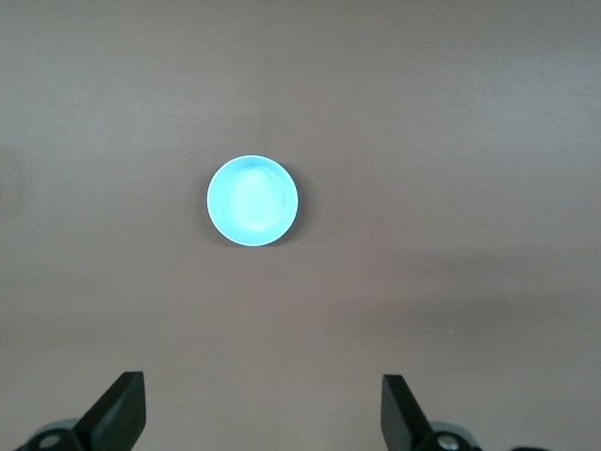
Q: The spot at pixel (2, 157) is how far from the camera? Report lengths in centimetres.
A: ~56 cm
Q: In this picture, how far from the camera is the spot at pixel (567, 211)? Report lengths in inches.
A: ~23 in
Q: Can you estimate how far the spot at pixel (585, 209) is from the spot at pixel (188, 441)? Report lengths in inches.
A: ~27 in
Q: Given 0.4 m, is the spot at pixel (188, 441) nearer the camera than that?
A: no
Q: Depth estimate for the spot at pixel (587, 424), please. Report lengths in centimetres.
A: ~62 cm
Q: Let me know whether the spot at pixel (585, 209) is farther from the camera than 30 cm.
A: yes
